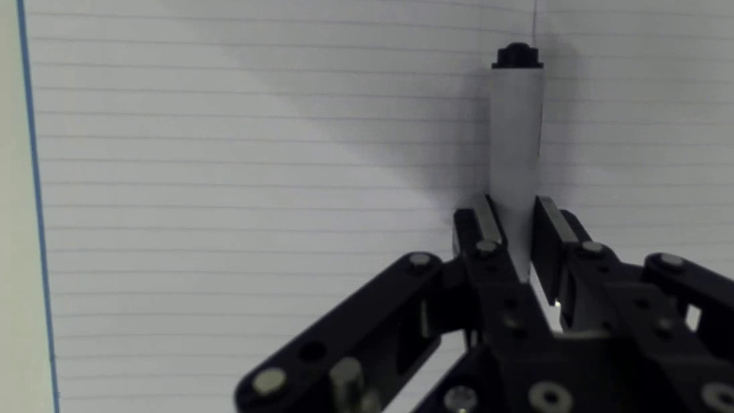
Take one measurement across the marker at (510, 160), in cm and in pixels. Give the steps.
Actual size ~ 1.7 cm
Edges: (488, 160), (538, 162)
Size in pixels = sqrt((538 - 488)**2 + (162 - 160)**2) = 50 px
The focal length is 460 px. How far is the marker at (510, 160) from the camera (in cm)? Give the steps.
Depth = focal length * actual size / size in pixels = 460 * 1.7 / 50 = 15.6 cm
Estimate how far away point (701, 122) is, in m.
0.183
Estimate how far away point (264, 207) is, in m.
0.167
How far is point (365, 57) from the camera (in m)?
0.163
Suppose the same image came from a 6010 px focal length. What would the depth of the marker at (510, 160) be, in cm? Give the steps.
Depth = focal length * actual size / size in pixels = 6010 * 1.7 / 50 = 204.3 cm
